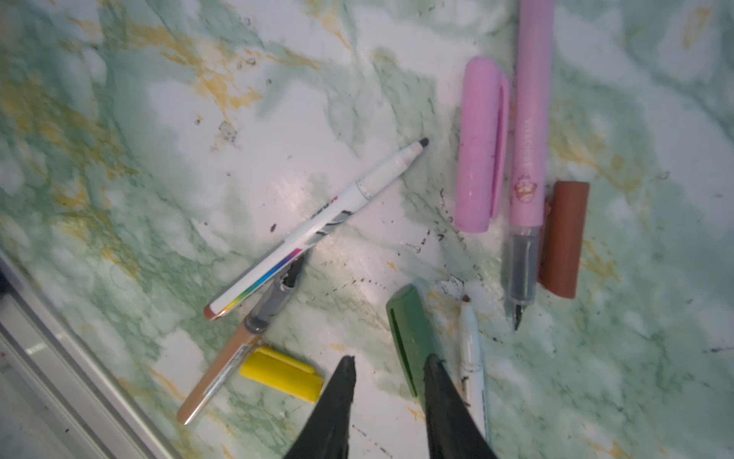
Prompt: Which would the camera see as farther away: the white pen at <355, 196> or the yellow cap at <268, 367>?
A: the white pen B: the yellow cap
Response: B

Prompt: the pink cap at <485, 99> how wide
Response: 18 mm

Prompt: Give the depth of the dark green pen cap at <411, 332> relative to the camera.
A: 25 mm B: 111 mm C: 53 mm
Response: B

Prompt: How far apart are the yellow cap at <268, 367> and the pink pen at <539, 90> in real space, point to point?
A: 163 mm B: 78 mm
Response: A

